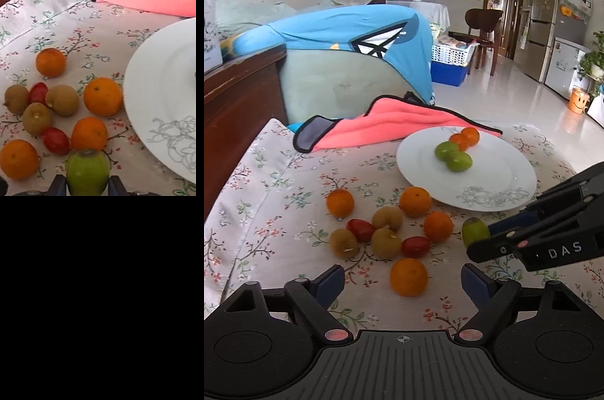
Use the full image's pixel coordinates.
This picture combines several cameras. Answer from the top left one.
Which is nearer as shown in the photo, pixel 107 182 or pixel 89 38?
pixel 107 182

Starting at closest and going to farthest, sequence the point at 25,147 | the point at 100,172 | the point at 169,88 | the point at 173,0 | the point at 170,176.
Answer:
1. the point at 100,172
2. the point at 170,176
3. the point at 25,147
4. the point at 169,88
5. the point at 173,0

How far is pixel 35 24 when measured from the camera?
369 millimetres

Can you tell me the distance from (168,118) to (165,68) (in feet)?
0.192

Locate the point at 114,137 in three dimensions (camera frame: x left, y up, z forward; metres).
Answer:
(-0.014, -0.032, 0.206)

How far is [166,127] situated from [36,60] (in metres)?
0.152

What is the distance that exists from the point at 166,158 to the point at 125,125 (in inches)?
2.03

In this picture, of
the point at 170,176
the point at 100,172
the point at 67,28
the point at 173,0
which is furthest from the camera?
the point at 67,28

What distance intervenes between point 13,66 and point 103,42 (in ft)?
0.375

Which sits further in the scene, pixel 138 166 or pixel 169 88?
pixel 169 88

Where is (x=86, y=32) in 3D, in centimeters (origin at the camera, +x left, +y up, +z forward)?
(1.4, 8.2, 31.6)

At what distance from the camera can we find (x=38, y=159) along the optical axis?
198mm

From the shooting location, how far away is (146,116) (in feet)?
0.655

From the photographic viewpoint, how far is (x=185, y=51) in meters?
0.247

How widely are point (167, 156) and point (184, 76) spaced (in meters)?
0.089

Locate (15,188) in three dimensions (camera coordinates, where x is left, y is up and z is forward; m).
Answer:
(0.068, -0.074, 0.197)

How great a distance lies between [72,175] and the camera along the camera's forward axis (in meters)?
0.133

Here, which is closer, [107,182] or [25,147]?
[107,182]

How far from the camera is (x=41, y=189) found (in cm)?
19.2

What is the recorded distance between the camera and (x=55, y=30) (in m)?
0.342

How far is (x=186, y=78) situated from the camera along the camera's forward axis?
0.226 meters

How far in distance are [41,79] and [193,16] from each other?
0.644 feet

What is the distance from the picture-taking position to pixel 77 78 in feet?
0.860
